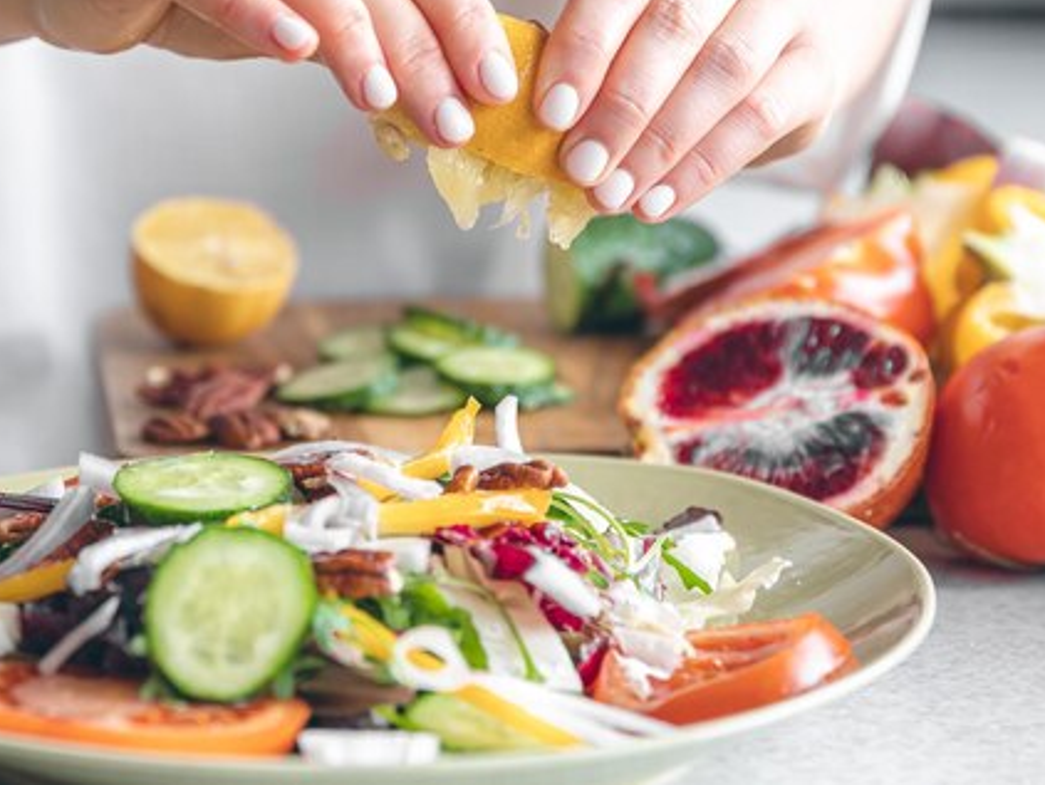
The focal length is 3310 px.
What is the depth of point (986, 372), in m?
0.898
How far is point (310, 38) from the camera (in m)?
0.809
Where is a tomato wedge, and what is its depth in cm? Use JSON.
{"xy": [112, 711], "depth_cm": 66.9}
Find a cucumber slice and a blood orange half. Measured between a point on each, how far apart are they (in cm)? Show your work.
Cucumber slice: pixel (229, 612), depth ≈ 68.2 cm
Blood orange half: pixel (791, 402), depth ≈ 94.9 cm
Offset across the image ≈ 15.2 cm
Depth offset = 94.9 - 68.2 = 26.7 cm
Straight-line distance = √(offset across the image² + depth offset²) = √(15.2² + 26.7²) = 30.7 cm
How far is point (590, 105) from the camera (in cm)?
84.7
